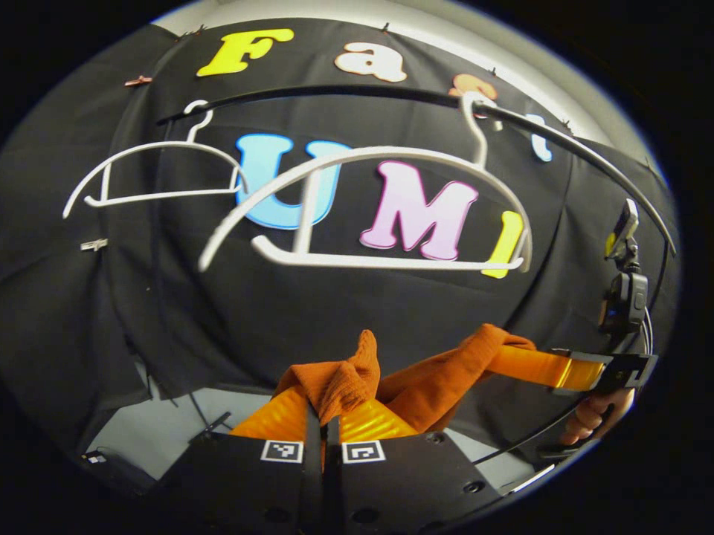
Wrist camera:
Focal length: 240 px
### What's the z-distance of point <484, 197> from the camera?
27.0 inches

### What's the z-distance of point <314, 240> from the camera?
26.9 inches

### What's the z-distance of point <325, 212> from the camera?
25.8 inches

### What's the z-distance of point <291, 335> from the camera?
32.2 inches

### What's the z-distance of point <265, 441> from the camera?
2.3 inches

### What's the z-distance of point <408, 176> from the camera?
24.9 inches

